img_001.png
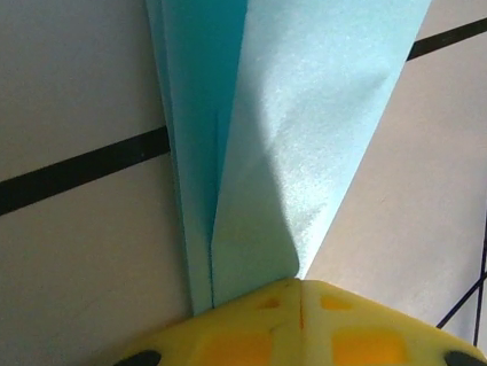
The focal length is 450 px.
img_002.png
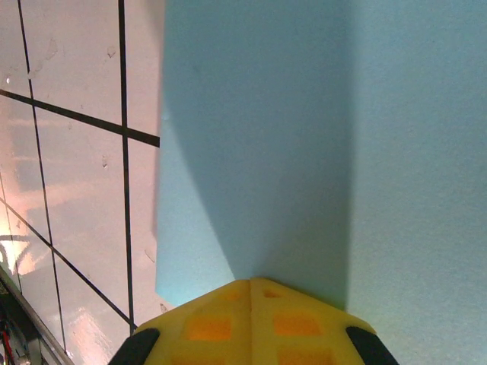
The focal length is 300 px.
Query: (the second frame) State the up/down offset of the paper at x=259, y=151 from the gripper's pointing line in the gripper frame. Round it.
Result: 4cm up
